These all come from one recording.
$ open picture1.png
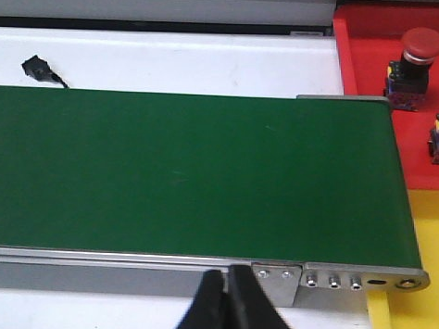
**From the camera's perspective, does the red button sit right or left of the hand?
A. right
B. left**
A. right

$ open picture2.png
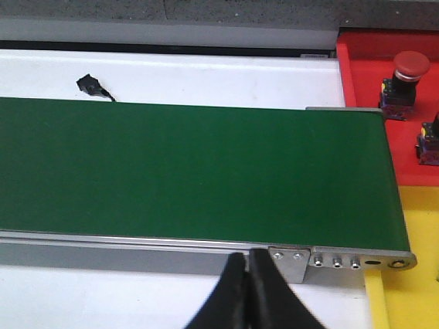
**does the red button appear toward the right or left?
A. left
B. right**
B. right

